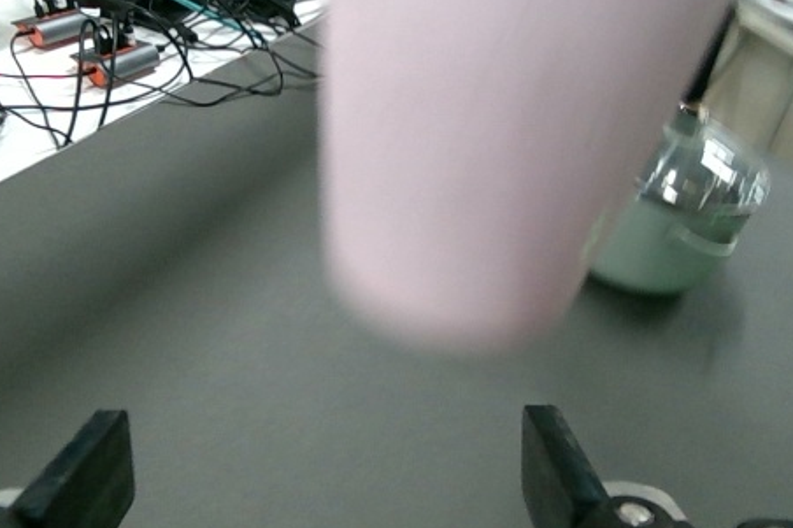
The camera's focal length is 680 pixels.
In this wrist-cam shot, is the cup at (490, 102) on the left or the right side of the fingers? I'd say right.
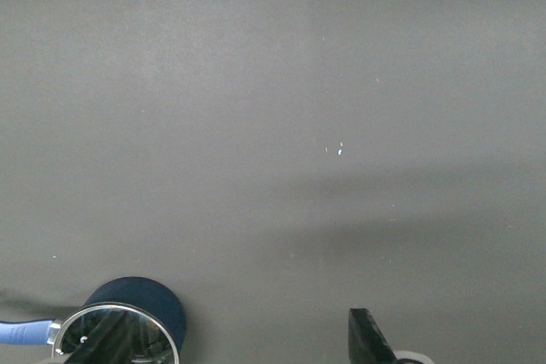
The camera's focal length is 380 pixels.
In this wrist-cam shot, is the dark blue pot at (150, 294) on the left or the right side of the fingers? I'd say left.
